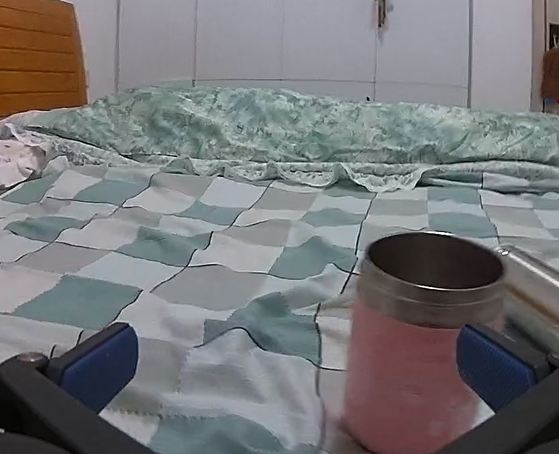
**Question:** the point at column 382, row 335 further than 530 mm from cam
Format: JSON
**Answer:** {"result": false}

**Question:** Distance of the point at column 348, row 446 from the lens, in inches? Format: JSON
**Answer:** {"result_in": 9.8}

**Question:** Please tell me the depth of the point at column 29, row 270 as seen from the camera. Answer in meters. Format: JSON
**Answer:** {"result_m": 0.502}

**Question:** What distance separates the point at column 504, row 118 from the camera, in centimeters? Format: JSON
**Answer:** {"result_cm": 106.1}

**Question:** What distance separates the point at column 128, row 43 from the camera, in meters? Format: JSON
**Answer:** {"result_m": 2.289}

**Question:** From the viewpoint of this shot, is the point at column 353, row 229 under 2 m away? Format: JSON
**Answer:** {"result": true}

